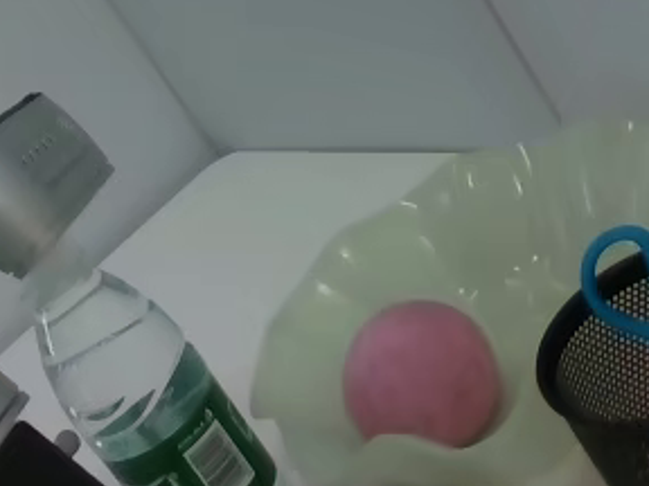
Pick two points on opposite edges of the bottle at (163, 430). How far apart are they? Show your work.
True span ≈ 5.7 cm
Edges: (110, 469), (222, 389)
Span in the image = √((222 − 110)² + (469 − 389)²) = 138 px
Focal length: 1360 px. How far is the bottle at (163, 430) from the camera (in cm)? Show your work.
Depth = focal length × true span ÷ span in the image = 1360 × 5.7 ÷ 138 = 56.2 cm
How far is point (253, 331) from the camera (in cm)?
78.1
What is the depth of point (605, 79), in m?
0.682
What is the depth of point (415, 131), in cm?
84.8
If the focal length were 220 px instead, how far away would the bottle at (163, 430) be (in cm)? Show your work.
Depth = focal length × true span ÷ span in the image = 220 × 5.7 ÷ 138 = 9.1 cm
